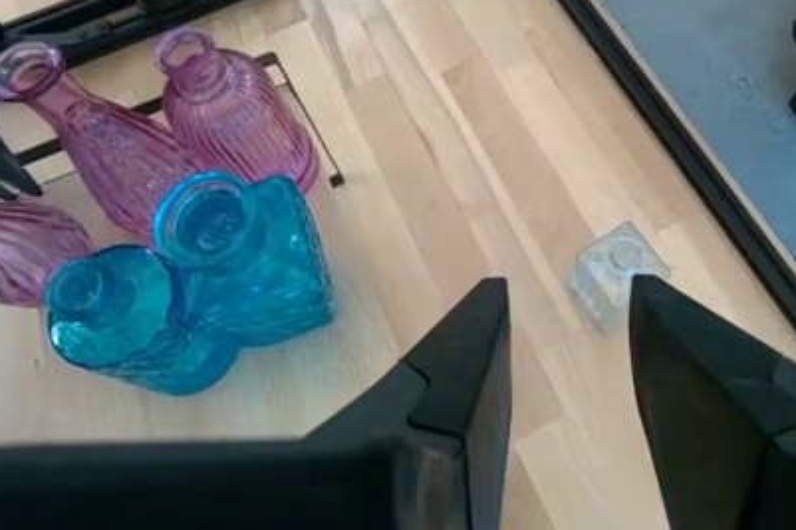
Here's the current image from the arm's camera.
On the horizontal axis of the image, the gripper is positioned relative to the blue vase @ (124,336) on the right.
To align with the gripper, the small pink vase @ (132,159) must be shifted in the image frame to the right.
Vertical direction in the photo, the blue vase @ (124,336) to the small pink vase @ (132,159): up.
